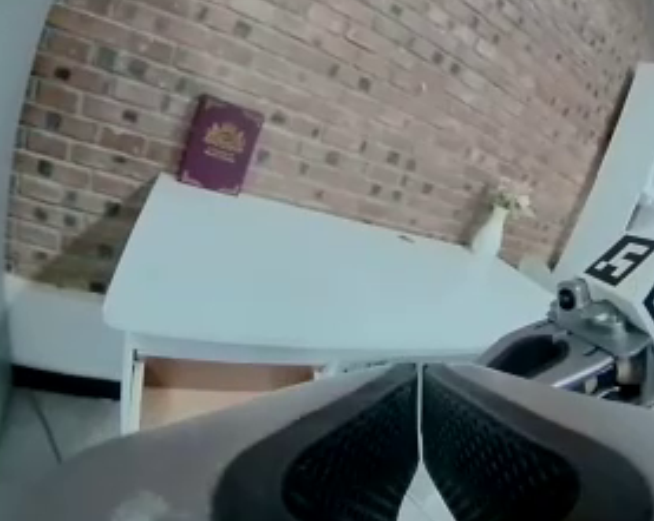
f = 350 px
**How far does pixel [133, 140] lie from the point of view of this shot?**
808 mm

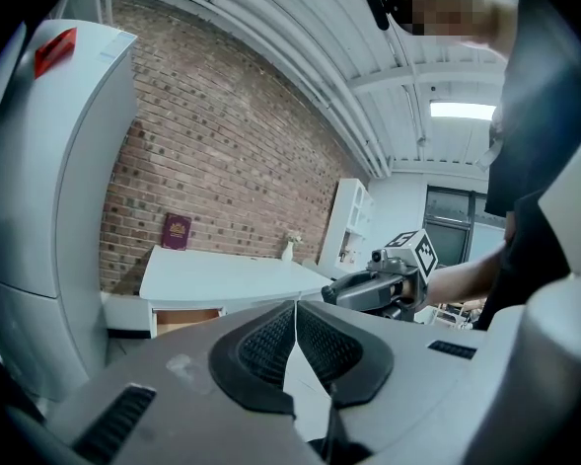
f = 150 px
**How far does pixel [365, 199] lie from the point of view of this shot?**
2006 mm

